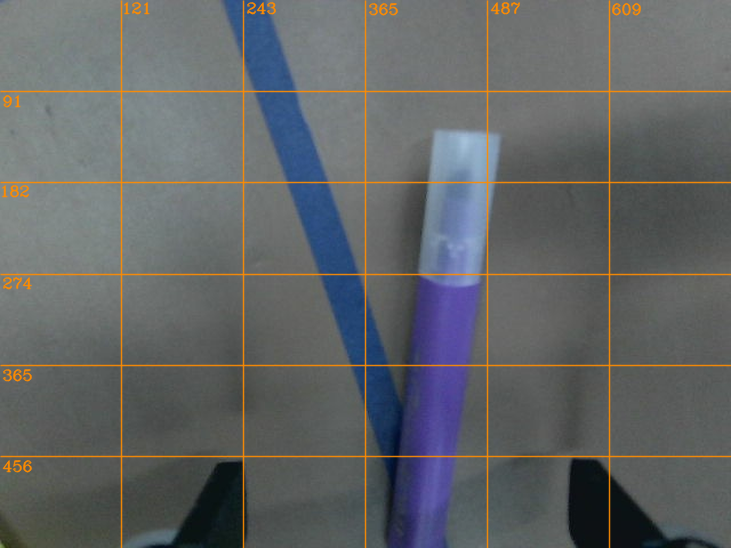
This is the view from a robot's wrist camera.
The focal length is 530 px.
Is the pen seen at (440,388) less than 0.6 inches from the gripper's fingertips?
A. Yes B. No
B
